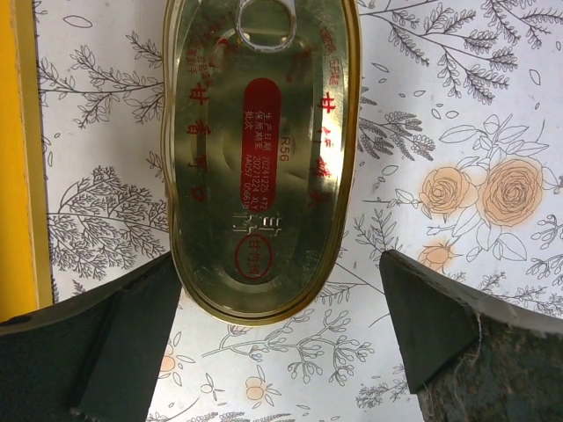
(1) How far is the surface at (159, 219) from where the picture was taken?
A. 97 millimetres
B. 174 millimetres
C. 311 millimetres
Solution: B.
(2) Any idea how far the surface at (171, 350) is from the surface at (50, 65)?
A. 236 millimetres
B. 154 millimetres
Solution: B.
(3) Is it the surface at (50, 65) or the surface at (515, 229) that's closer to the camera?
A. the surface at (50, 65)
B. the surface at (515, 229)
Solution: A.
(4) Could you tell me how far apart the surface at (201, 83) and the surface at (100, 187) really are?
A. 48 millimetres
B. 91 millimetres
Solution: B.
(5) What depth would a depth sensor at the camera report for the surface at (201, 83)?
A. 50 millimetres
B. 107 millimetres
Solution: B.
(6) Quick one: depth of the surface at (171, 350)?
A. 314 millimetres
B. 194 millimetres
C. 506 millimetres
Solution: B.
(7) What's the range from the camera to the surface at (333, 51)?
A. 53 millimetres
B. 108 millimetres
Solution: B.
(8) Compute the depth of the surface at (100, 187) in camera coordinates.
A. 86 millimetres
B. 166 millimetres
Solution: B.
